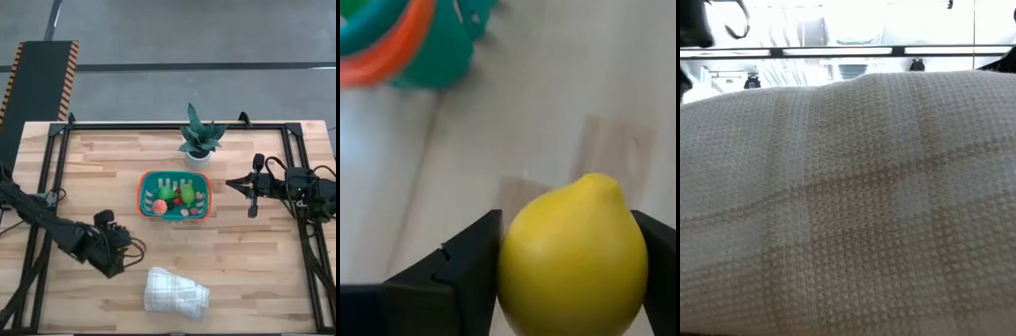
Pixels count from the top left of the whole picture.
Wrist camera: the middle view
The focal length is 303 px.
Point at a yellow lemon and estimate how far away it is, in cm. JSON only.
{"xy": [572, 257], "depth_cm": 7.3}
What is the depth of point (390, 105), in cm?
21.9
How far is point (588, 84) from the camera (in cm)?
19.9
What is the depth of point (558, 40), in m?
0.207
